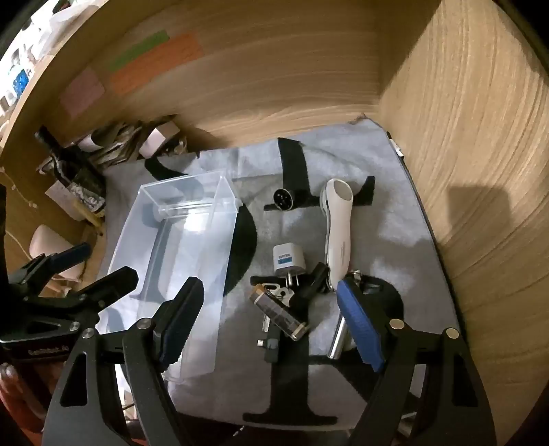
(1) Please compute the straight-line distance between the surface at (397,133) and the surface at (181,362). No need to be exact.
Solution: 49 cm
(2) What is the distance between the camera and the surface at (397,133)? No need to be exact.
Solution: 30 cm
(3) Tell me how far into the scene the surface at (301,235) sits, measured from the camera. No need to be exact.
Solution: 28 cm
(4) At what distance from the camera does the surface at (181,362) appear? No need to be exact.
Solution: 22 cm
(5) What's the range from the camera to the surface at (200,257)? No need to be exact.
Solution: 21 cm
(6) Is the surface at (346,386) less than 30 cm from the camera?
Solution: yep
